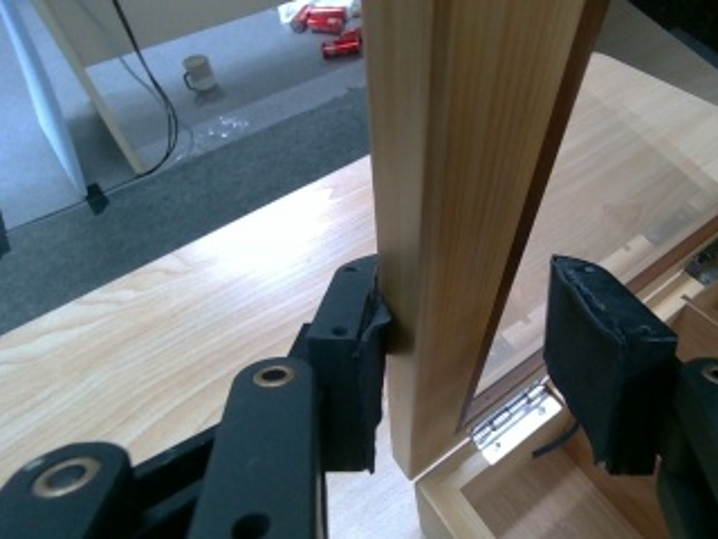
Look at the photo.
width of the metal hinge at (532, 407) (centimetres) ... 1.4
